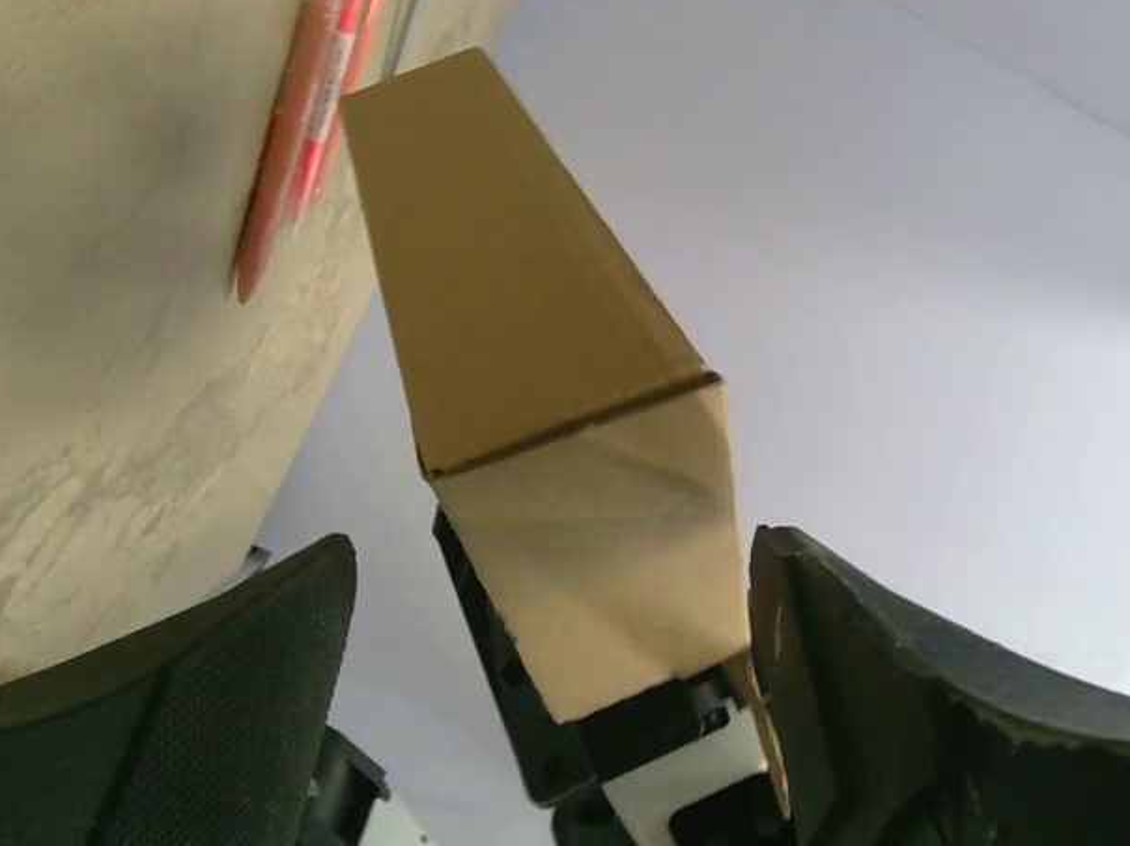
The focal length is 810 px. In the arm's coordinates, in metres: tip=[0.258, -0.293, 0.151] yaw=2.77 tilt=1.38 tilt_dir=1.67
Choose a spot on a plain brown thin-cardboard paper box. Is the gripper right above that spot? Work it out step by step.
Plain brown thin-cardboard paper box: pixel (563, 387)
Spot straight below the gripper: (563, 536)
Error right in the picture ≈ 0.028 m
Error up in the picture ≈ 0.006 m
Picture right, in the arm's axes = (cos(yaw), sin(yaw)) = (cos(2.77), sin(2.77)) = (-0.932, 0.363)
Picture up, in the arm's axes = (-sin(yaw), cos(yaw)) = (-0.363, -0.932)
Move = error right × picture right + error up × picture up = 0.028 × (-0.932, 0.363) + 0.006 × (-0.363, -0.932) = (-0.028, 0.005) m
Target = tip + move = (0.258, -0.293) + (-0.028, 0.005) = (0.230, -0.288) m
Length of the move = √((-0.028)² + 0.005²) = 0.028 m
Lined up (within 0.02 m)? 0.028 ≥ 0.02, so no
